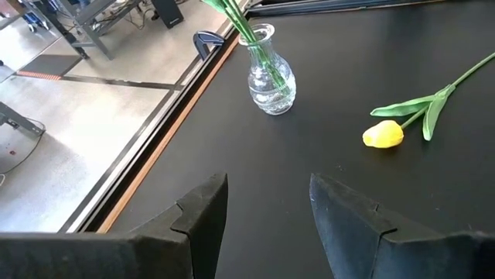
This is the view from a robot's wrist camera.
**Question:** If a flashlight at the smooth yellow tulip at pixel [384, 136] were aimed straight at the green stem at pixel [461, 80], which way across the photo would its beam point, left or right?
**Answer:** right

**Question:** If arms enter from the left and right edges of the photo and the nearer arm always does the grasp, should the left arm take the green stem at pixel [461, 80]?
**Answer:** no

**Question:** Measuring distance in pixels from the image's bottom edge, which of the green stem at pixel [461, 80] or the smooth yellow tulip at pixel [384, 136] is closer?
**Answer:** the smooth yellow tulip

